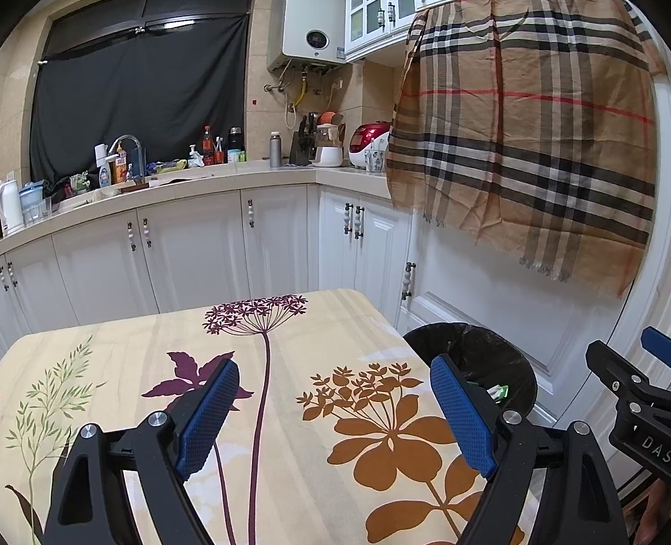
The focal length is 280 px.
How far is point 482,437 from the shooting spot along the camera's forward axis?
6.3 centimetres

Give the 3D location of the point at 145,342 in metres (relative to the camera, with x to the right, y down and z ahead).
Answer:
(-0.284, 0.100, 0.328)

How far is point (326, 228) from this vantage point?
1206 millimetres

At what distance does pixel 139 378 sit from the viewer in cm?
26.3

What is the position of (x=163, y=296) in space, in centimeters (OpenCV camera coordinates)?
(-74.3, 9.5, 101.8)

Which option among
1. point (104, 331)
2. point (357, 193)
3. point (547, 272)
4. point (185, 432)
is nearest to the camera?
point (185, 432)

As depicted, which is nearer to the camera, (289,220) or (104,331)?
(104,331)

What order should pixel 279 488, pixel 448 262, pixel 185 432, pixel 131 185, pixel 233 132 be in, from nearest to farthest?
pixel 185 432 < pixel 279 488 < pixel 448 262 < pixel 131 185 < pixel 233 132

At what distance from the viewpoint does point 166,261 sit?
38.44 inches

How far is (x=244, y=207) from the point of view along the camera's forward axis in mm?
1075

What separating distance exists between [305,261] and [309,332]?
0.961 meters

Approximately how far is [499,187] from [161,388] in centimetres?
62.5

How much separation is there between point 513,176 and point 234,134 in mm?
1539

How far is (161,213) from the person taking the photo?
902mm

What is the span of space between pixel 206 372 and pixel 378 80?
63.99 inches

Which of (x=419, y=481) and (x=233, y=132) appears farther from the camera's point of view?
(x=233, y=132)

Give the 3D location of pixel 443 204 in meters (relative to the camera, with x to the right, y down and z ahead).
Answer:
(0.239, -0.154, 0.566)

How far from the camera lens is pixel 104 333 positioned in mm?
331

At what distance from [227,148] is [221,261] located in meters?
0.810

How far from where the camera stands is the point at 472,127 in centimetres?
44.8

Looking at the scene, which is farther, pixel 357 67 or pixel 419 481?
pixel 357 67

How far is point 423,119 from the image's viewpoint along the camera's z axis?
56.4 centimetres

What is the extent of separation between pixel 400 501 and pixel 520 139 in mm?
545
